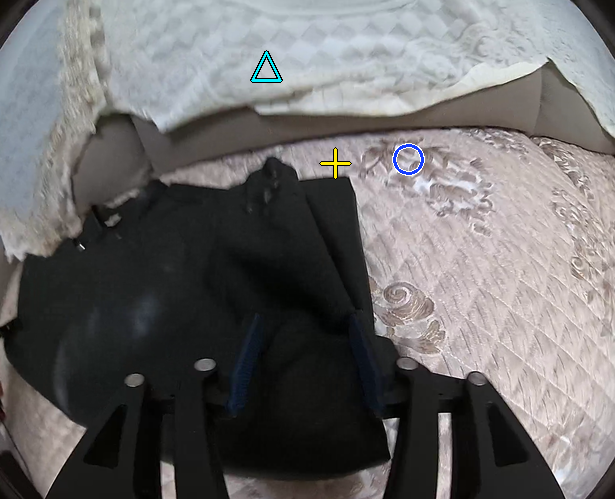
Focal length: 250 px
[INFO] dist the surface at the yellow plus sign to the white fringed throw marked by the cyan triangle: 14.7 centimeters
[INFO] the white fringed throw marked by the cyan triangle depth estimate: 22.5 centimeters
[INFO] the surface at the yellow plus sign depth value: 27.3 centimeters
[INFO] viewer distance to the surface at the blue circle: 25.8 centimeters
